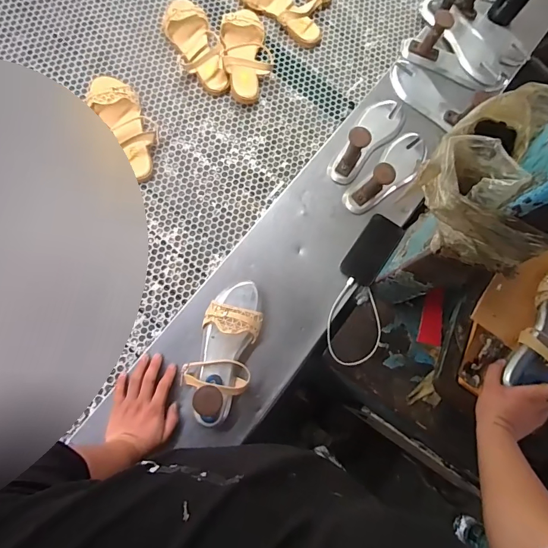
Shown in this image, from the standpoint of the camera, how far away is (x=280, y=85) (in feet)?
2.942

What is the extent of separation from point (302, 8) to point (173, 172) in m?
0.490

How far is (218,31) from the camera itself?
0.874 metres

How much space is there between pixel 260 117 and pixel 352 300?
449mm

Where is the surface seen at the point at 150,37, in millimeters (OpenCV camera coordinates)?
(-284, -543, 902)

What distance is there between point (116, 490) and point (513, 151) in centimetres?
52.8

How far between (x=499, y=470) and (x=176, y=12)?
1035 mm

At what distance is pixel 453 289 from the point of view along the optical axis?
31.25 inches

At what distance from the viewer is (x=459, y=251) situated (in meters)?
0.502

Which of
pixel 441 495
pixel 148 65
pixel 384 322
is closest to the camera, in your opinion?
pixel 384 322

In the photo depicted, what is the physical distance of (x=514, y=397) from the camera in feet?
1.946

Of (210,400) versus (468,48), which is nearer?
(210,400)

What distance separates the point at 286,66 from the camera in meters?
0.915

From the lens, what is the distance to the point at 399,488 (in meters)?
1.381

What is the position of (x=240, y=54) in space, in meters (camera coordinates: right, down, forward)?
(-0.076, -0.499, 0.893)

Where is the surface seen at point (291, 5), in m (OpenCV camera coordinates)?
(0.042, -0.635, 0.931)

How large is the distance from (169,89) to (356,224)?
1.680ft

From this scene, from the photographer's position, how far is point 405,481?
1378 mm

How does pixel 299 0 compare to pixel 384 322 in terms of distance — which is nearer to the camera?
pixel 384 322

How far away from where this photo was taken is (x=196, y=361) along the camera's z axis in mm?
702

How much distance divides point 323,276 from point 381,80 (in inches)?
19.46

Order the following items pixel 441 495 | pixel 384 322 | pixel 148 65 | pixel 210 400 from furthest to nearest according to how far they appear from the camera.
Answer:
pixel 441 495
pixel 148 65
pixel 384 322
pixel 210 400

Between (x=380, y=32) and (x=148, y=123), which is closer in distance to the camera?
(x=148, y=123)
